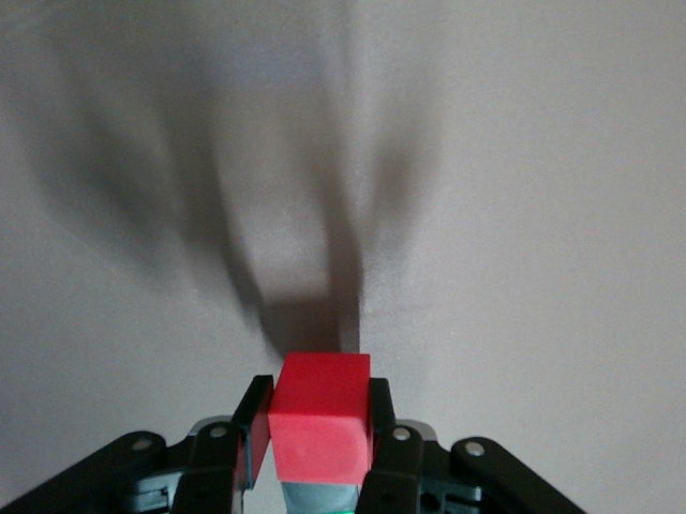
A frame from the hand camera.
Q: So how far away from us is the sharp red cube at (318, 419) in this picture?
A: 134 mm
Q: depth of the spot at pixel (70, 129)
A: 132 mm
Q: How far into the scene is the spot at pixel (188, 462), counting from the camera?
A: 106 mm
